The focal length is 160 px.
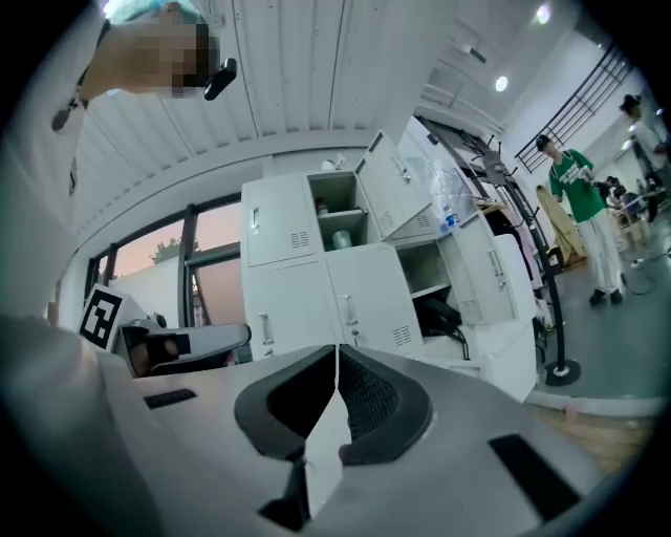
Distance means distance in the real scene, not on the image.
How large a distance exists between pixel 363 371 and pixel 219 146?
6.782ft

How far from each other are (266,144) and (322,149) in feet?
1.865

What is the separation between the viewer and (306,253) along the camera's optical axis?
59.3 cm

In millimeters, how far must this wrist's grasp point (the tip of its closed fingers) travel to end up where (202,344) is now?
114

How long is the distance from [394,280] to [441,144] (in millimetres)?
2746

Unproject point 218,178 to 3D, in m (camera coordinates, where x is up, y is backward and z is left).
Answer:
(0.875, -1.238, 1.172)

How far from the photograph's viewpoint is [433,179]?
32.39 inches

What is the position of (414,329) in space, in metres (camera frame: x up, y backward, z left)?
(-0.240, -0.544, -0.296)

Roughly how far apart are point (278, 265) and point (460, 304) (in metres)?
0.800

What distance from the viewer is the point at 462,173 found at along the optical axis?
1.664 m

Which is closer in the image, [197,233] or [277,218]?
[277,218]

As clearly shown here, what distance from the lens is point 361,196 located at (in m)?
0.782

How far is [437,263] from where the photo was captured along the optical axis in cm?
74.6

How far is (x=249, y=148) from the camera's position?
4.049ft

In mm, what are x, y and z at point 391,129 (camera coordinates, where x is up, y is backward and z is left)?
(1417, -1282, -566)

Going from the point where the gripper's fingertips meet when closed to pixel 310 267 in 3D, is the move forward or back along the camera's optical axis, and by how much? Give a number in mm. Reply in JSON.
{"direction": "forward", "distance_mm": 471}

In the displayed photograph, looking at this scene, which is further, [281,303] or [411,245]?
[411,245]

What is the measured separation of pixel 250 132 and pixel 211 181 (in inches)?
24.56

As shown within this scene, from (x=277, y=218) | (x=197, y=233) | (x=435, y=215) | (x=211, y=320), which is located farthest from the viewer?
(x=197, y=233)

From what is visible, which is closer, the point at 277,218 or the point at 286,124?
the point at 277,218

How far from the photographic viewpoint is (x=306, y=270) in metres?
0.573

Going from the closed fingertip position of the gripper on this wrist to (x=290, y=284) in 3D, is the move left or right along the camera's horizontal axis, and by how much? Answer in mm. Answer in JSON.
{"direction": "left", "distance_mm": 156}

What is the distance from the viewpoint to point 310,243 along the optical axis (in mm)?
607

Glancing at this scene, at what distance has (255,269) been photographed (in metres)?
0.552

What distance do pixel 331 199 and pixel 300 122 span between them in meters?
1.119

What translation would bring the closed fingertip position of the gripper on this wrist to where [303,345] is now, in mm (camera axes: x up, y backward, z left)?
(-210, -385, 104)

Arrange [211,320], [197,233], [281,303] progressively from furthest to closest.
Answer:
[197,233] → [211,320] → [281,303]
